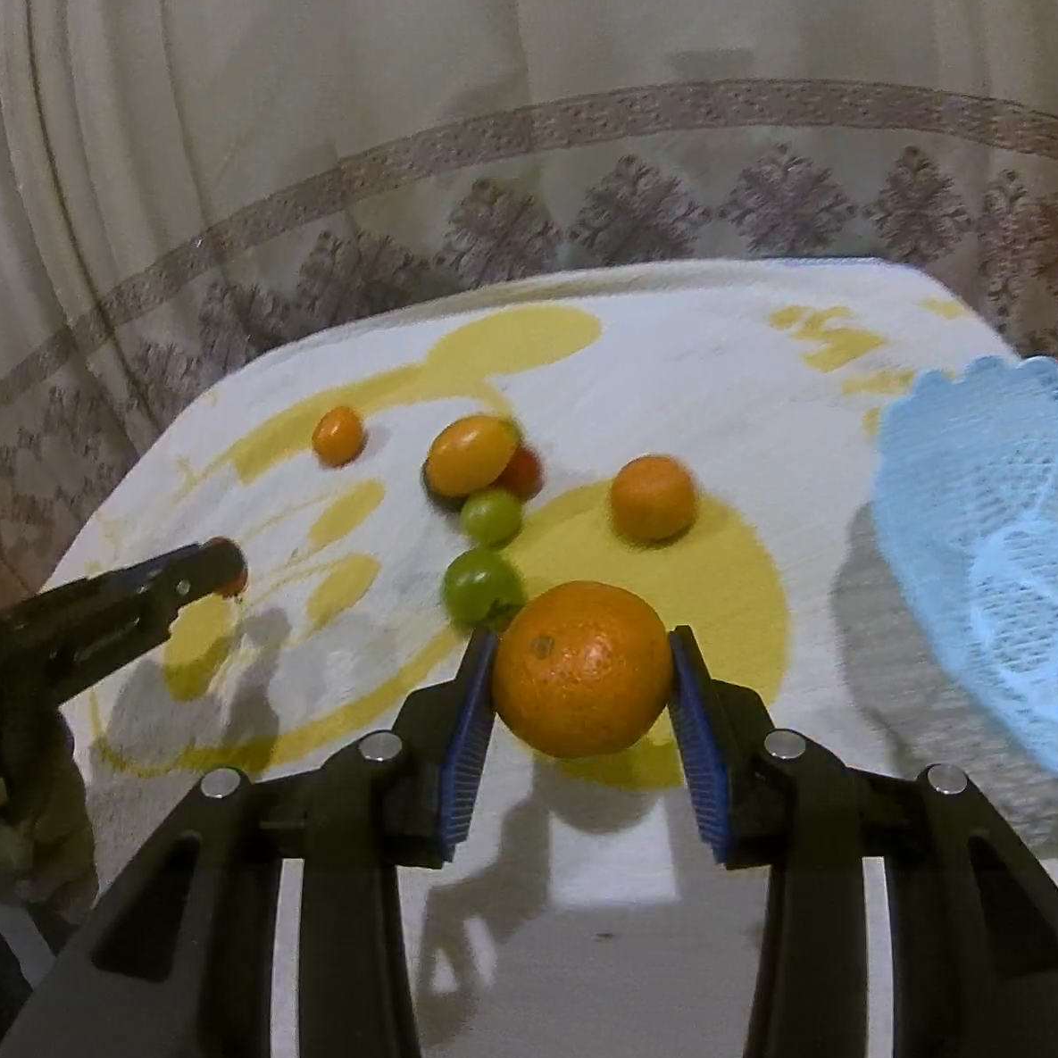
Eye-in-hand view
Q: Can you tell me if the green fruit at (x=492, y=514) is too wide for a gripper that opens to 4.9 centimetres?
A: Nope.
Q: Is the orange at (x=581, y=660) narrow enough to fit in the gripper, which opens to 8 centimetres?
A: Yep.
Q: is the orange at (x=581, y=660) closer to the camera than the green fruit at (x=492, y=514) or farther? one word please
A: closer
